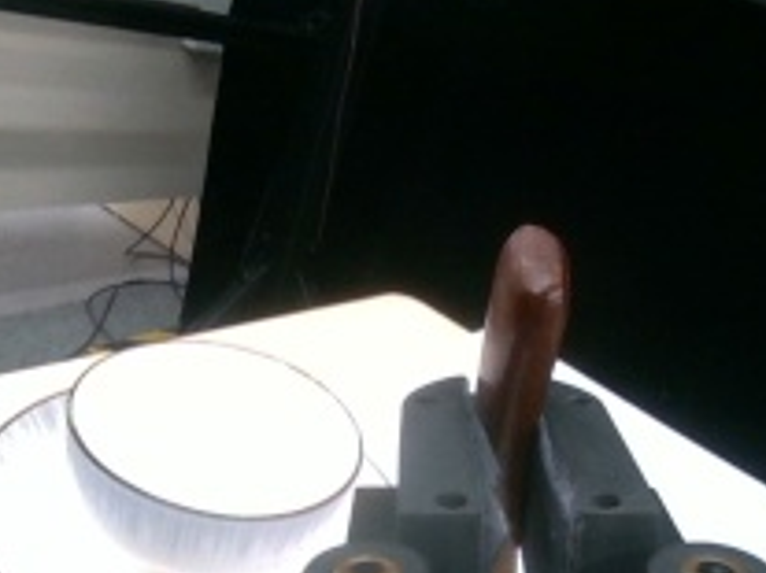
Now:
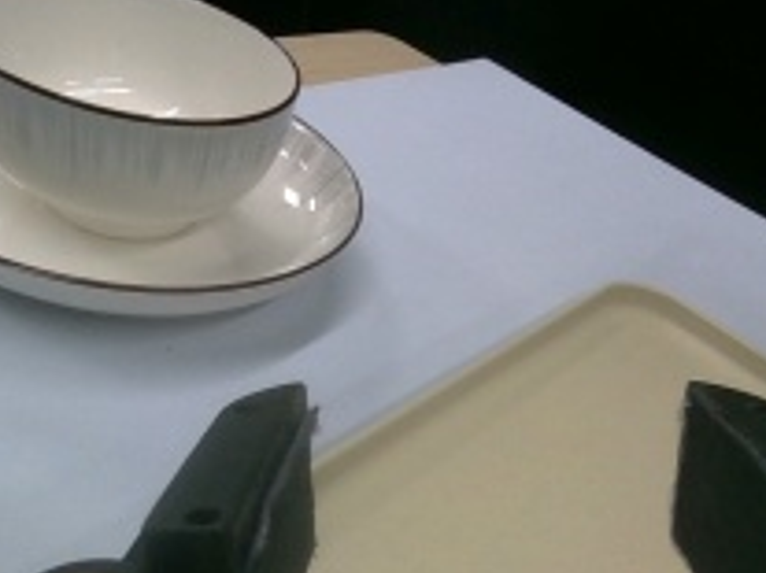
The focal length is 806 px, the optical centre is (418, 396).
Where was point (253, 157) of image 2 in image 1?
[325, 524]
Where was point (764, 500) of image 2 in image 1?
on the gripper
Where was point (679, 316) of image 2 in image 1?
out of view
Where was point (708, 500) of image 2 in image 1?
on the gripper
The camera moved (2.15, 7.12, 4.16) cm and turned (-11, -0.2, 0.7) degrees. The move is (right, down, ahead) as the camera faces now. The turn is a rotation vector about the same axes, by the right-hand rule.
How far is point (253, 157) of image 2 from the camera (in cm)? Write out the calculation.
Same point in image 1: (325, 524)
Lens distortion: small
With the camera's turn undone = (325, 524) rotated by (11, 0.2, -0.7) degrees = (330, 369)
Shift in y = 369 - 157 = 212 px
Pixels from centre = 369 - 396 = -27 px
Depth = (focal length * move down - pixels from centre * move ahead) / shift = (806 * 7.12 - (-27) * 4.16) / 212 = (5738.72 - (-112.32)) / 212 = 5851.04 / 212 = 27.6 cm
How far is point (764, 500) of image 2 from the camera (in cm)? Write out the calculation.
Same point in image 1: it moves with the camera, so can't triangulate
Estimated depth ~ 7.9 cm
